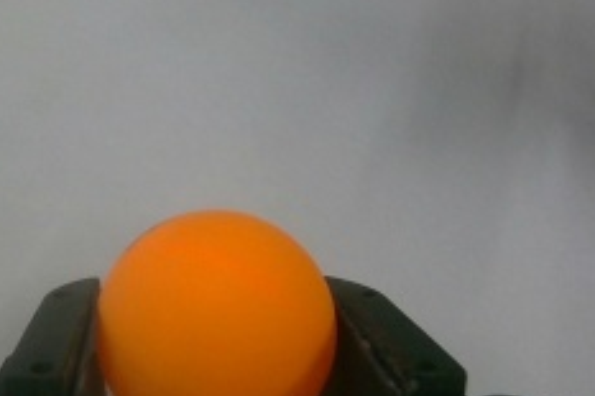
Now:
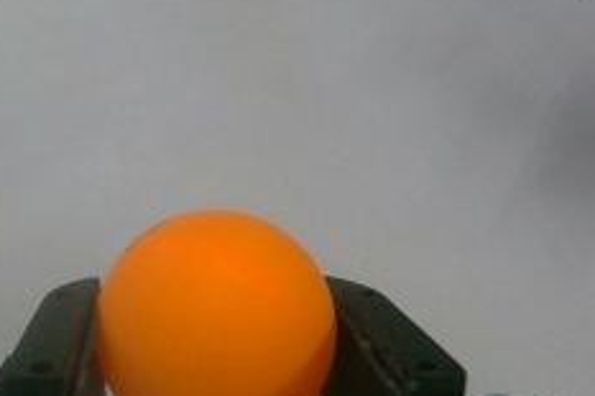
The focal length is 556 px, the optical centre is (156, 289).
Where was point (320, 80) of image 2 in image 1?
[79, 38]
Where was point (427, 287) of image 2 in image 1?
hidden
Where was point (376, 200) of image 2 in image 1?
[154, 207]
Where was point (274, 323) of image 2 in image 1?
moved
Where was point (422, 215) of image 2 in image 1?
hidden
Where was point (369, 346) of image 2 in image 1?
on the gripper
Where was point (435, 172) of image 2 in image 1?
[251, 149]
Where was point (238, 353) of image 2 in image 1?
moved
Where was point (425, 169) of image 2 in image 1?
[235, 147]
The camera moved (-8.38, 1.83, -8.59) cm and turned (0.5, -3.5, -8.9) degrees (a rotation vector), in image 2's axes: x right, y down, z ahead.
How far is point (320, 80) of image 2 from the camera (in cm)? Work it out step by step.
Match in image 1: (79, 38)
Lens distortion: small
With the camera's turn undone = (79, 38) rotated by (-0.5, 3.5, 8.9) degrees = (152, 39)
Shift in x = 152 − 320 = -168 px
Pixels from centre = 152 − 156 = -4 px
Depth = (focal length × move right − pixels from centre × move ahead) ÷ shift = (556 × (-8.38) − (-4) × (-8.59)) ÷ (-168) = (-4659.28 − 34.36) ÷ (-168) = -4693.64 ÷ (-168) = 27.9 cm
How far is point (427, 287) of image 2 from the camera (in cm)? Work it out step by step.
Match in image 1: hidden, so can't triangulate
Depth by eye ≈ 22.2 cm
